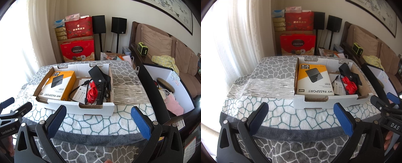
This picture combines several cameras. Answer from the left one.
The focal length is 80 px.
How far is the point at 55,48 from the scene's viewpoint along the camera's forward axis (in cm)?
69.6

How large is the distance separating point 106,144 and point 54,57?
0.753m

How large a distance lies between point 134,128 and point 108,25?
43.50 inches

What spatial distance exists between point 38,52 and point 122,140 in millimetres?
654

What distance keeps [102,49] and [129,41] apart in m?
0.459

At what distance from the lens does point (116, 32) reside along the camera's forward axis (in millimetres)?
816

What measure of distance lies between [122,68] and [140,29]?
32.63 inches

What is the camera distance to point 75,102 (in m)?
0.167

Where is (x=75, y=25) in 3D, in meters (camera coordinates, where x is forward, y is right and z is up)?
(0.602, -0.247, 0.557)

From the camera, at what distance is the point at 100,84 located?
25.4 centimetres

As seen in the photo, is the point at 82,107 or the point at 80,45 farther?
the point at 80,45

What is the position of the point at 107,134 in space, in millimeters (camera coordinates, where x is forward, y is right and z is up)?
(165, 18, -133)

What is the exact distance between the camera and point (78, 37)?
68.5cm

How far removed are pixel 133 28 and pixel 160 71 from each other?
2.746ft

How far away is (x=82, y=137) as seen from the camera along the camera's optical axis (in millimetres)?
156

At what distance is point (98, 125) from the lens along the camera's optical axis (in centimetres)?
18.3

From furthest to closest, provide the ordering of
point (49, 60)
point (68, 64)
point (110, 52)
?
point (110, 52), point (49, 60), point (68, 64)

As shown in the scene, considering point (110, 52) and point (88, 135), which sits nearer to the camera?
point (88, 135)

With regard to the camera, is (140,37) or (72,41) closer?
(72,41)

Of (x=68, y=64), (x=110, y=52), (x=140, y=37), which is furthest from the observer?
(x=110, y=52)

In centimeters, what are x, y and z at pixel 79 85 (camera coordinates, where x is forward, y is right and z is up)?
(29.1, -8.0, -1.5)

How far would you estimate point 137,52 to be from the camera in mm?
673

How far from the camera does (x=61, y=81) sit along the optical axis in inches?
9.83
